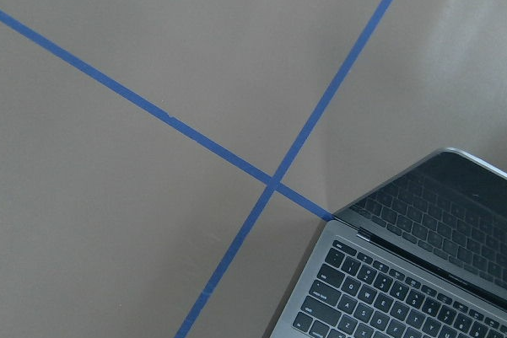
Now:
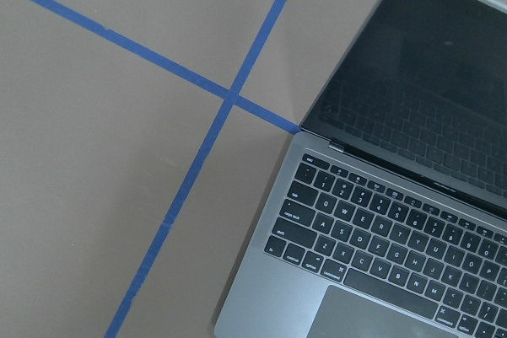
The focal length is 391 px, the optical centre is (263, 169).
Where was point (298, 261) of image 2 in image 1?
[322, 337]
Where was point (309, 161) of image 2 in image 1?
[338, 247]
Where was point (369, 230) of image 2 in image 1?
[388, 314]
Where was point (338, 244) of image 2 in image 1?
[359, 325]
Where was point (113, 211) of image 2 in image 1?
[159, 278]
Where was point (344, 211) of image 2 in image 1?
[367, 295]
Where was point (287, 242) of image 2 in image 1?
[313, 319]
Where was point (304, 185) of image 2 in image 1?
[333, 269]
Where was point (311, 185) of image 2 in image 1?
[339, 268]
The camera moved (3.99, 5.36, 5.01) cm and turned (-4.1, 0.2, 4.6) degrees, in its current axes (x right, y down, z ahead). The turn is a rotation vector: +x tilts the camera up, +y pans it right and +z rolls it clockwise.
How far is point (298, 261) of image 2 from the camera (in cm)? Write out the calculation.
In image 1: (322, 337)
Lens distortion: small
Corrected for the turn = (322, 337) rotated by (4.1, -0.2, -4.6) degrees = (331, 300)
Shift in y = 300 - 261 = 39 px
Pixels from centre = 300 - 169 = 131 px
Depth = (focal length * move down - pixels from centre * move ahead) / shift = (391 * 5.36 - 131 * 5.01) / 39 = (2095.76 - 656.31) / 39 = 1439.45 / 39 = 36.9 cm
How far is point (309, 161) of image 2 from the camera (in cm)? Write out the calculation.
In image 1: (338, 247)
Lens distortion: small
Corrected for the turn = (338, 247) rotated by (4.1, -0.2, -4.6) degrees = (341, 212)
Shift in y = 212 - 161 = 51 px
Pixels from centre = 212 - 169 = 43 px
Depth = (focal length * move down - pixels from centre * move ahead) / shift = (391 * 5.36 - 43 * 5.01) / 51 = (2095.76 - 215.43) / 51 = 1880.33 / 51 = 36.9 cm
